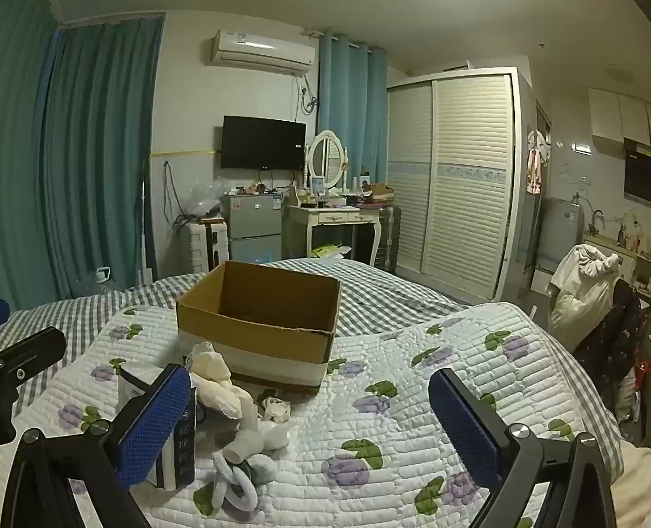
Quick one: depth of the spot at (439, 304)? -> Around 58.7 centimeters.
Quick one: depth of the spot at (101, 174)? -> Around 156.1 centimeters.
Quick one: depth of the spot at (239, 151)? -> Around 207.4 centimeters.
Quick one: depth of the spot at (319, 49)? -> Around 223.8 centimeters.
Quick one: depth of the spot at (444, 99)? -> Around 215.0 centimeters.
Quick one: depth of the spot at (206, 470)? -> Around 22.4 centimeters.
